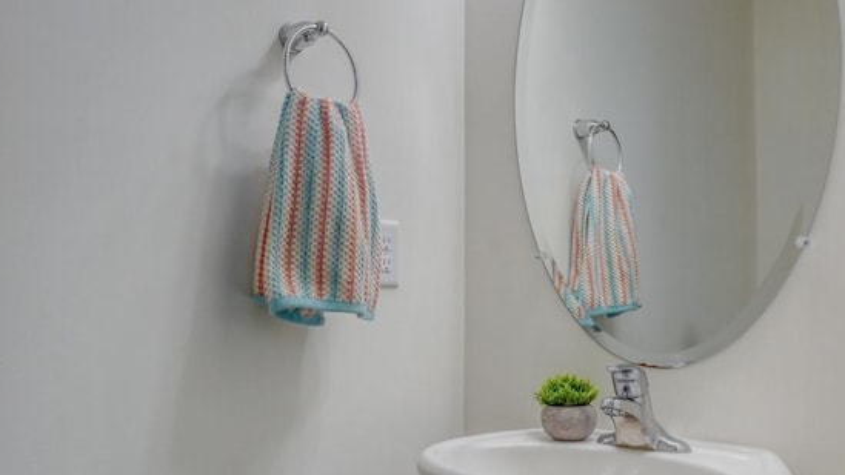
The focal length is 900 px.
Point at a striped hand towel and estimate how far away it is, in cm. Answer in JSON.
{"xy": [319, 215], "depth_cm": 113.7}
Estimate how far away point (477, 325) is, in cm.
149.4
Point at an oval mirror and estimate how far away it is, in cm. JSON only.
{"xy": [678, 79], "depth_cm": 124.1}
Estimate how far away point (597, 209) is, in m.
1.31
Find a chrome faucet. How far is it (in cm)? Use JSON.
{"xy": [634, 414], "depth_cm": 116.3}
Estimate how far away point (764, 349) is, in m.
1.14
